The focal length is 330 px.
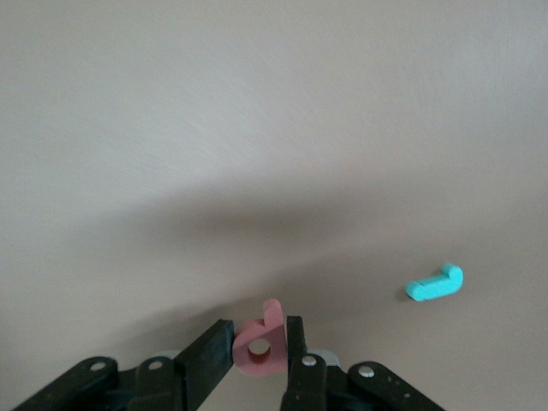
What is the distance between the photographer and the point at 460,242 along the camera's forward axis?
0.658 ft

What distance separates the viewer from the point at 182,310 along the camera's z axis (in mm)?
181

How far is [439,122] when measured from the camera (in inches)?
7.51

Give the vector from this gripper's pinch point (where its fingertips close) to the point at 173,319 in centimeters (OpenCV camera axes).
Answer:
(-4.6, -0.2, 1.6)

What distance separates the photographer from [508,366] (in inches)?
8.43

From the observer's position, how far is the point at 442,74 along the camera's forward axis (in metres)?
0.19

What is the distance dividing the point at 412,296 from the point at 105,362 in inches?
6.29

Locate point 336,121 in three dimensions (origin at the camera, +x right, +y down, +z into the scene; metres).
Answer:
(0.033, -0.048, 0.182)

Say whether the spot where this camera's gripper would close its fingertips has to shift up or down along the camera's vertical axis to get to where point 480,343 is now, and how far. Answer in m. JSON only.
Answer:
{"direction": "down", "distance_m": 0.024}

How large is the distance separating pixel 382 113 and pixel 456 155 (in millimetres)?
53

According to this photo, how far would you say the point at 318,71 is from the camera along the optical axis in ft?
0.58

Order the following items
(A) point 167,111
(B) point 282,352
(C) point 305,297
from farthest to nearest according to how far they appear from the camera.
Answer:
(C) point 305,297
(A) point 167,111
(B) point 282,352

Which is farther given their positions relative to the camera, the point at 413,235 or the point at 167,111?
the point at 413,235

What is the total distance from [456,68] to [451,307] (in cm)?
14.3

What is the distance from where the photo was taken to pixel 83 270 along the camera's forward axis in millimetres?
172

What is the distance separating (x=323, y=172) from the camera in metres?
0.18

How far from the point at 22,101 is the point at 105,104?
0.04 metres

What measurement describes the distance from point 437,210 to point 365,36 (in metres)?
0.11

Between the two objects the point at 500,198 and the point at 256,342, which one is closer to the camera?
the point at 256,342

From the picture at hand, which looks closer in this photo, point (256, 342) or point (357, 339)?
point (256, 342)

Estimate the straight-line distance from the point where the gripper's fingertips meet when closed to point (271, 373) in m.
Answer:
0.04

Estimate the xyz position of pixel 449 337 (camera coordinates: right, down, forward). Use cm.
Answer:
(10.8, 8.1, 20.6)

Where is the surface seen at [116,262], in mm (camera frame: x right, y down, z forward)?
(-84, 28, 174)

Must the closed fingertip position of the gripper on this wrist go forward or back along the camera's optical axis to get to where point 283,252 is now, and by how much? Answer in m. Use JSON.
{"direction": "forward", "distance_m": 0.021}

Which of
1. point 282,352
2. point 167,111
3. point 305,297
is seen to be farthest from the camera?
point 305,297

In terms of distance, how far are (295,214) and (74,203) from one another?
115mm

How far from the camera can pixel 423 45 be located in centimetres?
18.5
